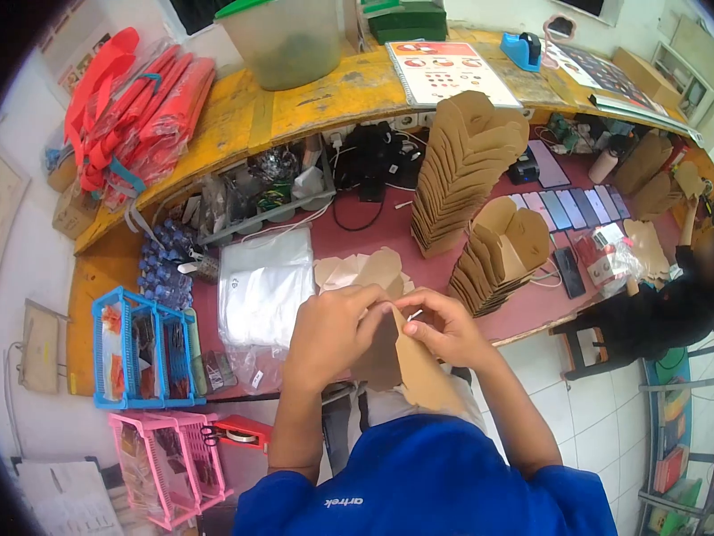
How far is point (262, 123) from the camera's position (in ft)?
1.516

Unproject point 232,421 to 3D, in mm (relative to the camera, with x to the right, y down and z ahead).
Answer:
(-387, 450, 672)

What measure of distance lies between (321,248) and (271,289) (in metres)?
0.187

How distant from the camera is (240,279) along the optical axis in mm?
776

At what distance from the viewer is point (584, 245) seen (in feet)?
2.113

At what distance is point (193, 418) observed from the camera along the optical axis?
60.6cm

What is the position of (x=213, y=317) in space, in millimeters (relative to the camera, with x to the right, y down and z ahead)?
(-474, 156, 804)

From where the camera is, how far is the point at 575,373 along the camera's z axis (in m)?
1.101

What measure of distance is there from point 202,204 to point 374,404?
85.0cm

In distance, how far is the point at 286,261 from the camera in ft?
2.564

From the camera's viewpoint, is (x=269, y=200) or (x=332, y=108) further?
(x=269, y=200)

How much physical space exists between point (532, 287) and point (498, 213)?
0.409m

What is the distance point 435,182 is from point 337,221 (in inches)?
16.86

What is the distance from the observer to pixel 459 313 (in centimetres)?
30.0

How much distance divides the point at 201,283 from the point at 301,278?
0.385 meters

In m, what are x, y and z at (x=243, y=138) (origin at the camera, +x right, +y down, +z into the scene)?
(-0.220, -0.247, 0.450)

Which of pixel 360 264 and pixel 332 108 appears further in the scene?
pixel 360 264

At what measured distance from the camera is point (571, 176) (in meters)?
0.757

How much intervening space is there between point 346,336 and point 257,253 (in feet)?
2.035

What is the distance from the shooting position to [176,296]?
2.544 ft

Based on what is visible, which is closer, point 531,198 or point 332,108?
point 332,108
